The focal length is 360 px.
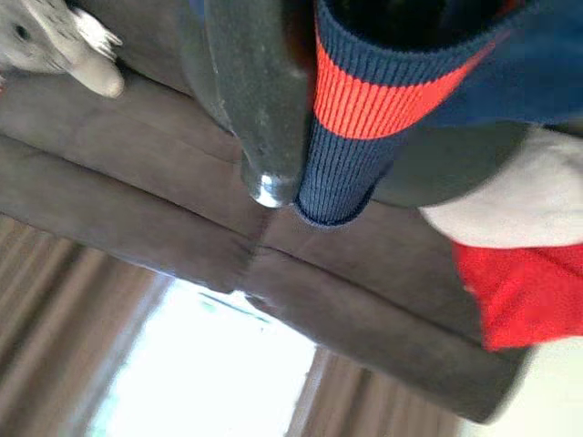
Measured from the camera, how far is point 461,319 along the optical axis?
3.115 feet

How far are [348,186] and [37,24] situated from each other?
0.812m

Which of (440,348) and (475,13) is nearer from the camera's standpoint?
(475,13)

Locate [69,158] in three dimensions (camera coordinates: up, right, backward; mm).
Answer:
(156, -567, -923)

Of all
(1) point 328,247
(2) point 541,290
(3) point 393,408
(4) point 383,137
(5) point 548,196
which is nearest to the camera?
(4) point 383,137

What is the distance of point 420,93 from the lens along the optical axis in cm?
6.4

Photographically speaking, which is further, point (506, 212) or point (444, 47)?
point (506, 212)

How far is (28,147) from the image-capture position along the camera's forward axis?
0.885 metres

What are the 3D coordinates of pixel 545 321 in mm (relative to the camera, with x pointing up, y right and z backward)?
(-224, 554, -795)

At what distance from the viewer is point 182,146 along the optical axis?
960 mm

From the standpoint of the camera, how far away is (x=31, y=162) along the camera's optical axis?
0.886 meters

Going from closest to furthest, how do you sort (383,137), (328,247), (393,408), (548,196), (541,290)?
(383,137), (548,196), (541,290), (328,247), (393,408)

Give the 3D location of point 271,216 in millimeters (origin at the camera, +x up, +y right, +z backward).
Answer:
(12, -56, -992)

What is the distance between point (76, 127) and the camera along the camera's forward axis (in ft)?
2.944

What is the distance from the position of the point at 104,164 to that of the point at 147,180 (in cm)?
11.4

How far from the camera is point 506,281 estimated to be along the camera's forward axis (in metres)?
0.845

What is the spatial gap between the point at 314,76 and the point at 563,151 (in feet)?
2.058

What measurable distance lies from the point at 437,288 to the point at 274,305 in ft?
1.405

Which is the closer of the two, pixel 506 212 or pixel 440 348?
pixel 506 212

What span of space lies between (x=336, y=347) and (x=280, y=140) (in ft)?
3.176

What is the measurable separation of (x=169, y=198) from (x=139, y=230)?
117 millimetres

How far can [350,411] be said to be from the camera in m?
1.196

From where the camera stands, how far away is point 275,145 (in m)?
0.066
